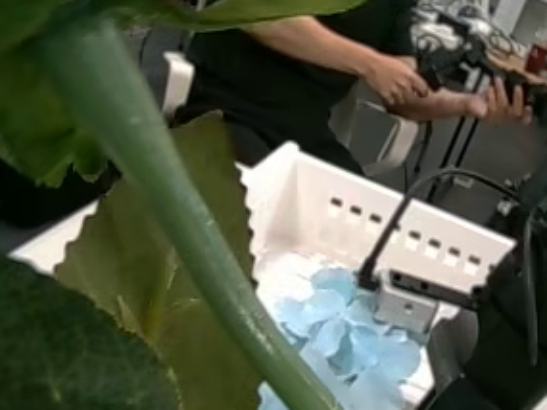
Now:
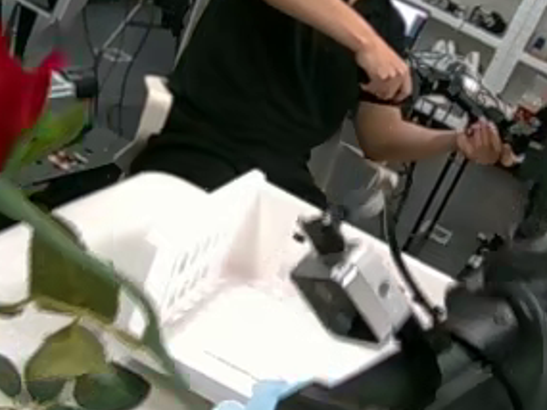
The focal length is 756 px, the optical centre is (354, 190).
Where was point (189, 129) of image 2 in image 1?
[212, 98]
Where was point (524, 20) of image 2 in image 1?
out of view
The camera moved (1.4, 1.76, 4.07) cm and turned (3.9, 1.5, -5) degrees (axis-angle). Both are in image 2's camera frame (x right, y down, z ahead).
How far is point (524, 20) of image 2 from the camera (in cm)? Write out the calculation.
Match in image 1: out of view, so can't triangulate
Estimated depth ≈ 549.9 cm
